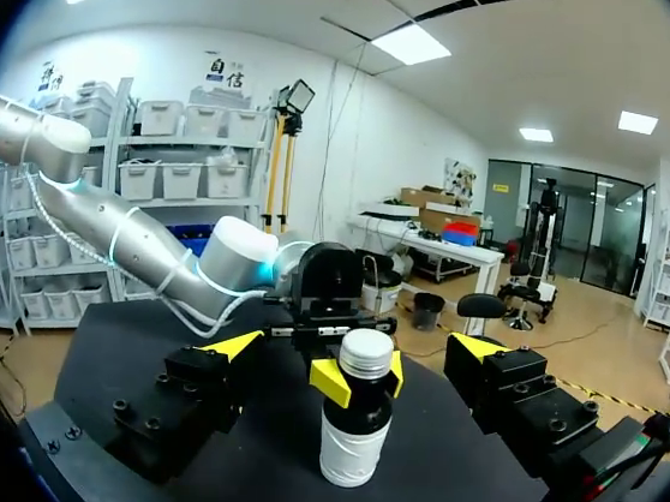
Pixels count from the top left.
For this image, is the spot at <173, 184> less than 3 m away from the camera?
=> yes
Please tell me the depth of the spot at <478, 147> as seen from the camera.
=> around 4.18 m
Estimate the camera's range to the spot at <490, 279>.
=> around 1.70 m
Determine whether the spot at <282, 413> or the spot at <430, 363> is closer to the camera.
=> the spot at <282, 413>
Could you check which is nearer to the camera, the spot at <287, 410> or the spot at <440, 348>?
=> the spot at <287, 410>
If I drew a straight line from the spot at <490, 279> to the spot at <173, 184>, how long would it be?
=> around 2.36 m
